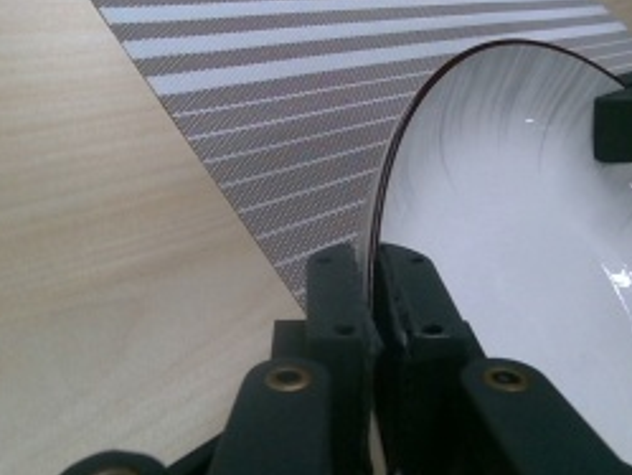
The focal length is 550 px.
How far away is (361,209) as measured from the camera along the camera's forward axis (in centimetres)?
23.2

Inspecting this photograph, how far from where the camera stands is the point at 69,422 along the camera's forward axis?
14.3 centimetres

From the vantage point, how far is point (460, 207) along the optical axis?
172 mm

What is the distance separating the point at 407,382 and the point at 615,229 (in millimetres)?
155

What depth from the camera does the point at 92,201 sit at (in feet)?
0.61

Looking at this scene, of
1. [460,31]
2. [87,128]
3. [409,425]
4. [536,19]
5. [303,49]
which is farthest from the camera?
[536,19]

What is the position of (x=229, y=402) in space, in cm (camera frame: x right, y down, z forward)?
(-2.6, 4.9, 16.2)

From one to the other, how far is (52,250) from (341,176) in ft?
0.39

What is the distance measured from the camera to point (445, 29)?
14.13 inches

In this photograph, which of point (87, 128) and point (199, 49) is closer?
point (87, 128)

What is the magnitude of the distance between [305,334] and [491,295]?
11.1 cm

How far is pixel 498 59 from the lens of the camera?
0.552 ft

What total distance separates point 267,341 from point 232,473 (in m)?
0.12

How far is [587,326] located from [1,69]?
0.754 feet

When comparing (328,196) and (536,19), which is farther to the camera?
(536,19)

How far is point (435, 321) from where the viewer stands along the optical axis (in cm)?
8.0

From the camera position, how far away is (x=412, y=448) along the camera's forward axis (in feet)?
0.25

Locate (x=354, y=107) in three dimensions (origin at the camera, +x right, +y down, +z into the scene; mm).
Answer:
(18, -63, 271)

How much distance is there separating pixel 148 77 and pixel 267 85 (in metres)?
0.05

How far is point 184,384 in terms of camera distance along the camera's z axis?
0.16 m

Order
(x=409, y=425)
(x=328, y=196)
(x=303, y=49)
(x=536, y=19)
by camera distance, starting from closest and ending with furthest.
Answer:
(x=409, y=425), (x=328, y=196), (x=303, y=49), (x=536, y=19)

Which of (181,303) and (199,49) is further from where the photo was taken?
(199,49)

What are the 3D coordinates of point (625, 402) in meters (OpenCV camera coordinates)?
(0.105, 0.056, 0.184)
